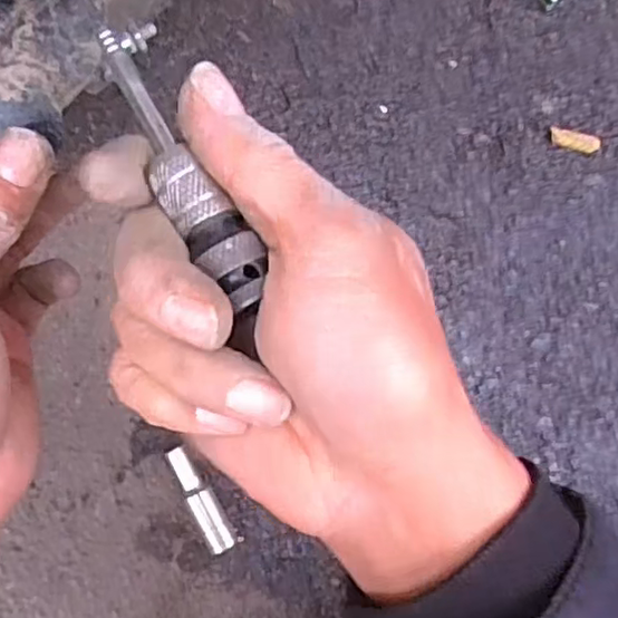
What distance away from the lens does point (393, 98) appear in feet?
1.797

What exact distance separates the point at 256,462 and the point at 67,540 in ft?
1.100

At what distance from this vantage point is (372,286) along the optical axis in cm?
18.0

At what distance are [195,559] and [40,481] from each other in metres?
0.121

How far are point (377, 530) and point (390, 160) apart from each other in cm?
38.9

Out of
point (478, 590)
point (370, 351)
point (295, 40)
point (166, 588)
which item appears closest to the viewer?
point (370, 351)

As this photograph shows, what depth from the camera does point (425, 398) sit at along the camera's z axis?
18.3 centimetres

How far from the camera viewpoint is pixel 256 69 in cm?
53.0

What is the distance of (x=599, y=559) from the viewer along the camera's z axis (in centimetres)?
19.7

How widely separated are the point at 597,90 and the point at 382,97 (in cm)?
17.4

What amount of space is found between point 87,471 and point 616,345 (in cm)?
41.0

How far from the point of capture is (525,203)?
21.95 inches

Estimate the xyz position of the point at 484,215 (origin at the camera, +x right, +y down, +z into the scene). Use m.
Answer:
(0.134, -0.071, 0.552)

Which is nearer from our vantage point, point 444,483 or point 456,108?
point 444,483

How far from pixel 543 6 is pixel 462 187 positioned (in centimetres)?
15.7

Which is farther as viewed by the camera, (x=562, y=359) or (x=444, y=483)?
(x=562, y=359)

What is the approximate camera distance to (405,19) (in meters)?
0.554

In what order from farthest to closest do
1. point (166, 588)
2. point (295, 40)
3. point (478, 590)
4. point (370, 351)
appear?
1. point (295, 40)
2. point (166, 588)
3. point (478, 590)
4. point (370, 351)

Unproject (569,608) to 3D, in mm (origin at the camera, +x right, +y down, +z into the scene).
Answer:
(69, 80, 187)

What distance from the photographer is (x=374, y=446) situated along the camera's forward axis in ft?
0.605

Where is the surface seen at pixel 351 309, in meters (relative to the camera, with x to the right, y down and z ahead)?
(0.011, 0.000, 0.178)

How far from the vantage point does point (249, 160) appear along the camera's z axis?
193 mm

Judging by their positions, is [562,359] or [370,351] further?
[562,359]
